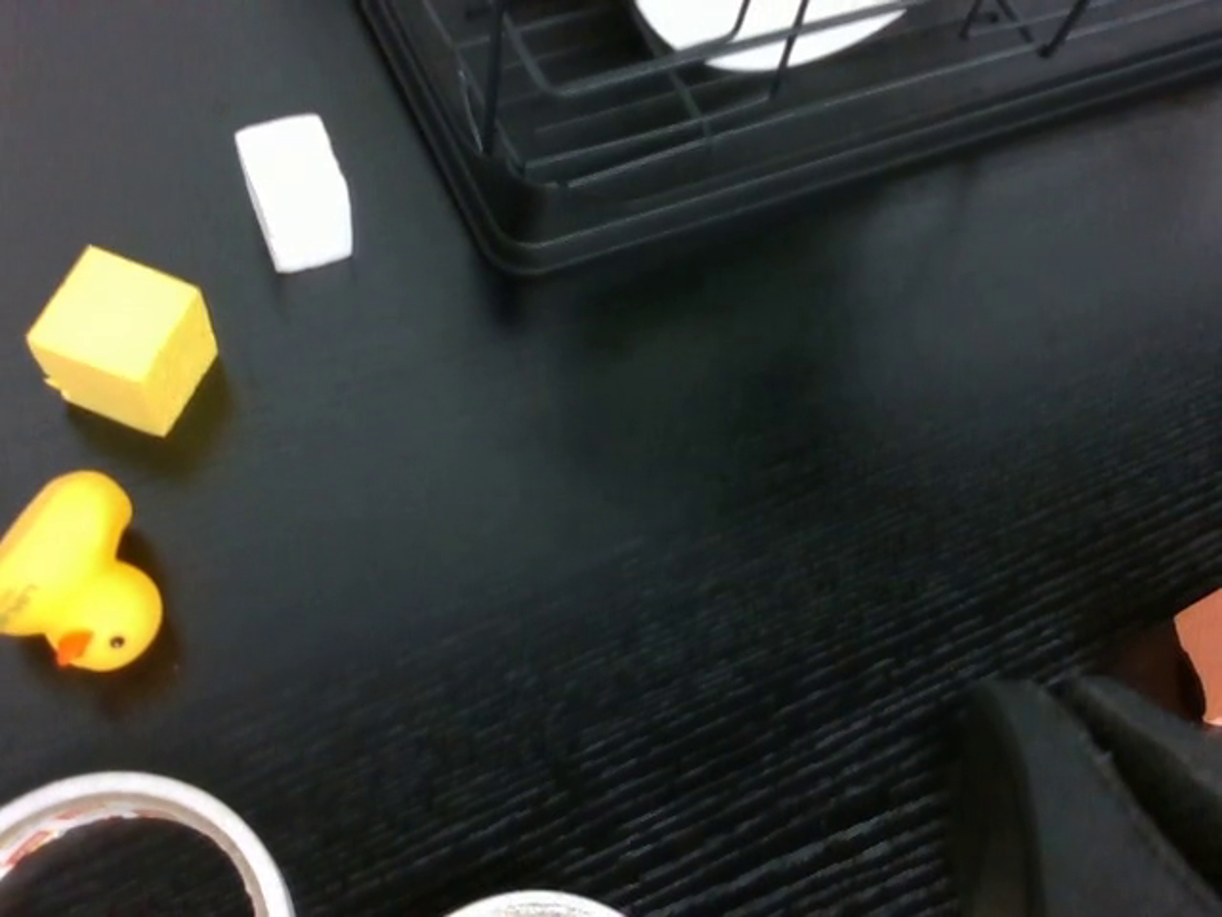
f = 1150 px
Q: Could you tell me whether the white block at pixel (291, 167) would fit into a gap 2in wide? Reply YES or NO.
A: YES.
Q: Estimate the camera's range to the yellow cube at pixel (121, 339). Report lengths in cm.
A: From where the picture was taken, the yellow cube at pixel (121, 339) is about 34.8cm away.
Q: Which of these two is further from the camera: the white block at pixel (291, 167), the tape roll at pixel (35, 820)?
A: Measured from the camera, the farther of the white block at pixel (291, 167) and the tape roll at pixel (35, 820) is the white block.
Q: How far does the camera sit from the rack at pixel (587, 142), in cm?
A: The z-distance from the camera to the rack at pixel (587, 142) is 43.9cm.
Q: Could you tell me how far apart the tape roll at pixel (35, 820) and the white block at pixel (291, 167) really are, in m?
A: The 3D distance between the tape roll at pixel (35, 820) and the white block at pixel (291, 167) comes to 0.216m.
